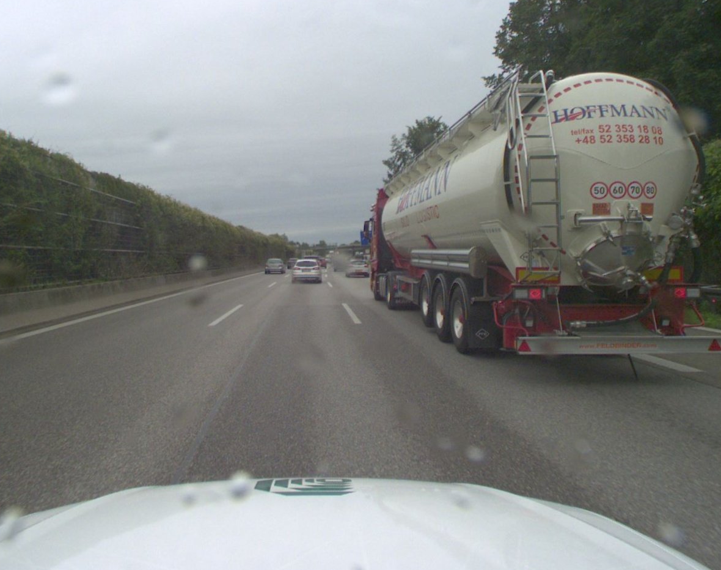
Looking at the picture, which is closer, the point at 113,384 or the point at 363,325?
the point at 113,384

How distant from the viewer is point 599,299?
9.24m

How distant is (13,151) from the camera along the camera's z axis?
510 inches

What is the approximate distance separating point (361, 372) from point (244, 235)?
5323 cm

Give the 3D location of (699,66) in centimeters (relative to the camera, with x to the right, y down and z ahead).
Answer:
(345, -223, 646)

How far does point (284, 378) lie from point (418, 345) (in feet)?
11.5

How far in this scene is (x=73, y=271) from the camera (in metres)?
17.4

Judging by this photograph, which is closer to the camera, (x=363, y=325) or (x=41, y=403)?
(x=41, y=403)

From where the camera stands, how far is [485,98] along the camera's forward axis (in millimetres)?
8027

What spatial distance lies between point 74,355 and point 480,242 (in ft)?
21.8

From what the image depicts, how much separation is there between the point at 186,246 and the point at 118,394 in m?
27.5

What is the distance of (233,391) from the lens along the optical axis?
6.85 metres

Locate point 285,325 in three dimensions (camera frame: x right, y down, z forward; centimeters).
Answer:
(-177, 89, 1326)

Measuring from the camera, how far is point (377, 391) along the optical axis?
6.92 meters

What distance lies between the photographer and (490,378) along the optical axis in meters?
7.75

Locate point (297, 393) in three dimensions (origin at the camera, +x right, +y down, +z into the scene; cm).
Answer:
(-76, 121, 677)

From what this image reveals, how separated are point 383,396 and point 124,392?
2975 mm

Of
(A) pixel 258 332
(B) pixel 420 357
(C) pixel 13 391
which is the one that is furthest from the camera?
(A) pixel 258 332

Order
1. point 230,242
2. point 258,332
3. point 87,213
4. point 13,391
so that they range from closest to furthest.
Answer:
1. point 13,391
2. point 258,332
3. point 87,213
4. point 230,242

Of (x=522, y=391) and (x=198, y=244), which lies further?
(x=198, y=244)

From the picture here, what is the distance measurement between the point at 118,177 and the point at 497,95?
60.8 feet

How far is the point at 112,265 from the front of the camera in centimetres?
2114

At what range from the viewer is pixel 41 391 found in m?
6.76
